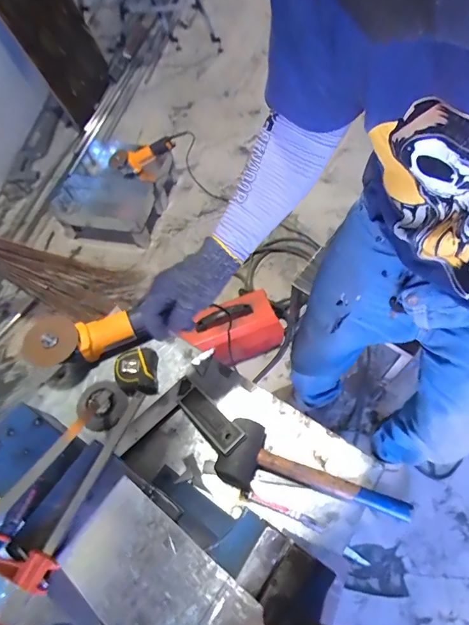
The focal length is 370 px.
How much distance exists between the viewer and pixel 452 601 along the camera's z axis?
36.18 inches

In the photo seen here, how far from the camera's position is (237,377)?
71.8cm

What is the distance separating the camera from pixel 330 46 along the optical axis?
0.27 meters

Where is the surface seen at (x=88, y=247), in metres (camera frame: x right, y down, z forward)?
(-0.622, -0.278, 1.599)

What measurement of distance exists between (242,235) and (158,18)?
8.199 ft

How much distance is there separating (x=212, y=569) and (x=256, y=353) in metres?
0.93

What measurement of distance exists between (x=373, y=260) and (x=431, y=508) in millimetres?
836

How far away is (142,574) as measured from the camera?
352mm

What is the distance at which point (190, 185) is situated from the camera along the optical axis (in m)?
1.78

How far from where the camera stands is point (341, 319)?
0.67 metres

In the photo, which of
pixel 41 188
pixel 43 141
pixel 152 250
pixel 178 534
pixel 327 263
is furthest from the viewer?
pixel 43 141

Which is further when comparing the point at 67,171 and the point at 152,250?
the point at 67,171

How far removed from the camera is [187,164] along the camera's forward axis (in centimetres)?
174.6

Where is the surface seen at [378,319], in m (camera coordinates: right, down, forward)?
(0.258, 0.012, 0.660)

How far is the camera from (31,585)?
1.286 feet

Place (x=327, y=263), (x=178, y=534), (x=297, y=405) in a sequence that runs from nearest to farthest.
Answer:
(x=178, y=534) → (x=327, y=263) → (x=297, y=405)

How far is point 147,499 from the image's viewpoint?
39.1cm

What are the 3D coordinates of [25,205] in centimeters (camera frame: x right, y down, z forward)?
(-95.8, -49.3, 173.3)

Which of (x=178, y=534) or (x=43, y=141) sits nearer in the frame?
(x=178, y=534)

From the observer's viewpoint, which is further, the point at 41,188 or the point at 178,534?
the point at 41,188

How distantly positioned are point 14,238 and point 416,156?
5.779ft

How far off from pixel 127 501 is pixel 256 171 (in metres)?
0.41

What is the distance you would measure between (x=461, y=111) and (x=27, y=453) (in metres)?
0.60
